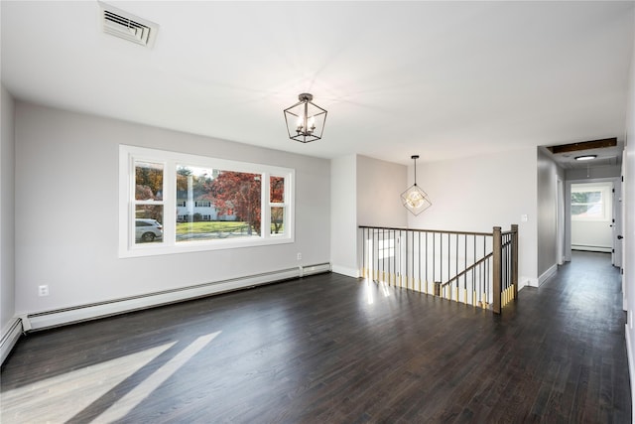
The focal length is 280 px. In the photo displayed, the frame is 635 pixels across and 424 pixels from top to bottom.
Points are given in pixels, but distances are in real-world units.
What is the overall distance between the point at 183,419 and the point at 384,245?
492 cm

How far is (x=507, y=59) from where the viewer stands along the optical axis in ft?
7.01

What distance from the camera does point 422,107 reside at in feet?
10.3

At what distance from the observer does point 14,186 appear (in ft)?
9.67

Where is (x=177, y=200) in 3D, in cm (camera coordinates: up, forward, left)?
(18, 415, 207)

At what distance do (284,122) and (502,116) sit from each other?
269cm

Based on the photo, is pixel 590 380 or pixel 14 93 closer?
pixel 590 380

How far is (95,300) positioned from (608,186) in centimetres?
1283

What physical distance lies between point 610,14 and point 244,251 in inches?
186

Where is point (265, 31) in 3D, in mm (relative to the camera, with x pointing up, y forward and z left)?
(1177, 1831, 339)

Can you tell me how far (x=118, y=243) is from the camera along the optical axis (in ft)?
11.7

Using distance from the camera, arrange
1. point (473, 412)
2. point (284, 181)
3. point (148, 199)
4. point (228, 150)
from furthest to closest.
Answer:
1. point (284, 181)
2. point (228, 150)
3. point (148, 199)
4. point (473, 412)

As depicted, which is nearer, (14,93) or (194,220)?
(14,93)

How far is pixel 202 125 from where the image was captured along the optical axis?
383cm

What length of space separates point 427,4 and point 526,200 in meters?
4.75

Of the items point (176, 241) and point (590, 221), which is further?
point (590, 221)

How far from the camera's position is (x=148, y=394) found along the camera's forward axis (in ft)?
6.75

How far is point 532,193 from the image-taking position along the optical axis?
496 cm

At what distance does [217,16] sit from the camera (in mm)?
1702

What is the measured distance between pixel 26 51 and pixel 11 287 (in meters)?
2.33

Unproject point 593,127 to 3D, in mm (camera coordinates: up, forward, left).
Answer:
(1142, 3805, -3742)

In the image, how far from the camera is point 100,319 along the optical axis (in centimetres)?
341

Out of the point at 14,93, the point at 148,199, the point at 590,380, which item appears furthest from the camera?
the point at 148,199
